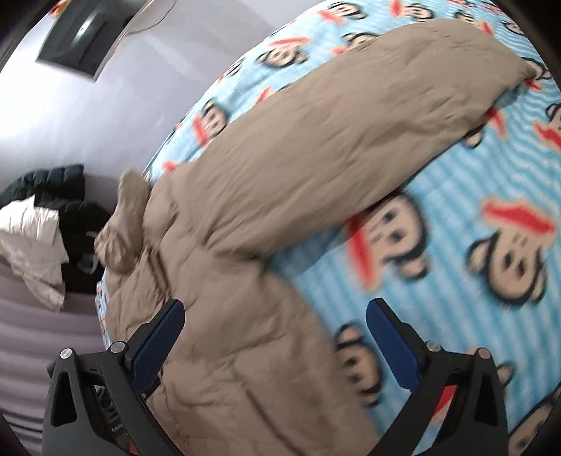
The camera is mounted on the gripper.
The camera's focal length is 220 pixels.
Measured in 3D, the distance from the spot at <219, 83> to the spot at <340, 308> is 339 mm.
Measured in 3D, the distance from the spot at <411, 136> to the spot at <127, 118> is 1213 mm.
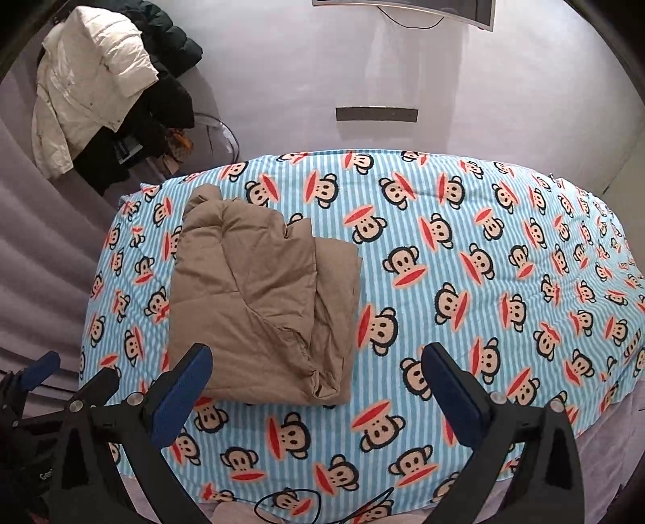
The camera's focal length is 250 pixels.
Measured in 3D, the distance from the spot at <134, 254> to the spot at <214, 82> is 961 mm.
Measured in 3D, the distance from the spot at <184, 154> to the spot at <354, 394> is 1222 mm.
